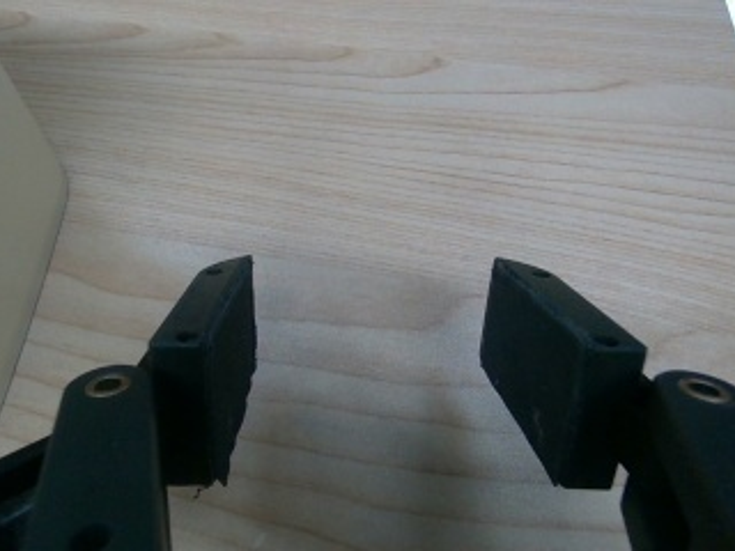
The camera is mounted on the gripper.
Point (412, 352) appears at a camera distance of 12.9 cm.
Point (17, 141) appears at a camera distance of 12.2 cm.
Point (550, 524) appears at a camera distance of 11.0 cm.
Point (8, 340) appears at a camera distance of 11.6 cm.
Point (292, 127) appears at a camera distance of 16.7 cm.
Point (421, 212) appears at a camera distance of 15.1 cm.
